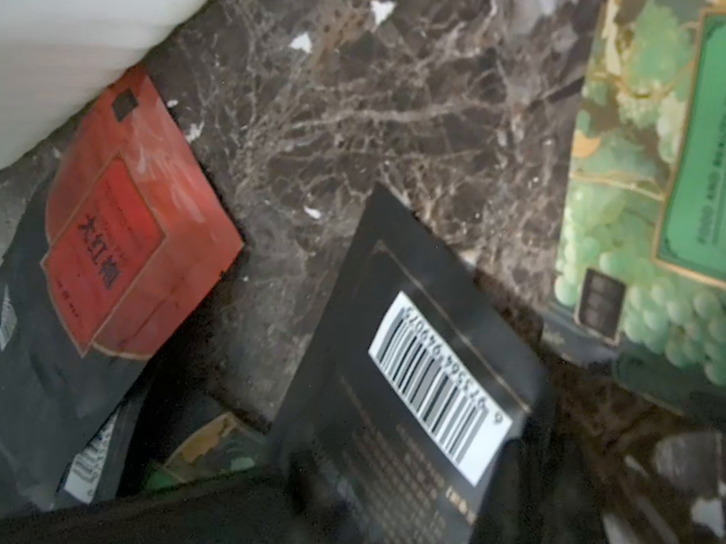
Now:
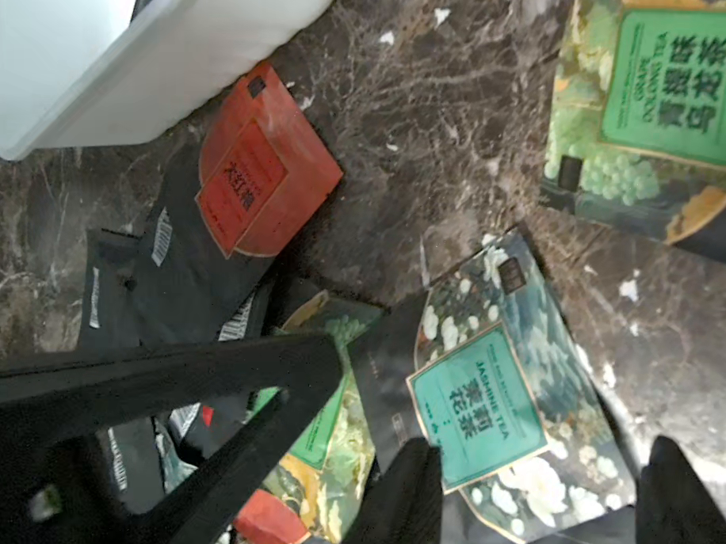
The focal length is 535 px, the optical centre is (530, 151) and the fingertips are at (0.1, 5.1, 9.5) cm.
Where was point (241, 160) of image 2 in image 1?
[101, 213]
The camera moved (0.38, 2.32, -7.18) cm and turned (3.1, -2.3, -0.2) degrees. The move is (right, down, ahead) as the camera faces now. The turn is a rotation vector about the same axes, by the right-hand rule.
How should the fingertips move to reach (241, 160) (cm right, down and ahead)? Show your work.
Match in image 1: (101, 213)
Lens distortion: small
Corrected for the turn = (101, 213) rotated by (-3.1, 2.3, 0.2) degrees = (132, 239)
Shift in x = 132 - 241 = -109 px
Pixels from centre = 132 - 530 = -398 px
Depth = (focal length × move right - pixels from centre × move ahead) / shift = (535 × 0.38 - (-398) × (-7.18)) / (-109) = (203.3 - 2857.64) / (-109) = -2654.34 / (-109) = 24.4 cm
Right of the camera = (x - centre x) × depth / focal length = (241 - 530) × 24.4 / 535 = -13.2 cm
Down from the camera = (y - centre y) × depth / focal length = (160 - 151) × 24.4 / 535 = 0.4 cm
Offset = (right, down, depth) - fingertips = (-13.2, 0.4, 24.4) - (0.1, 5.1, 9.5) = (-13.3, -4.7, 14.9) cm
Would the fingertips close on that exact spot? no
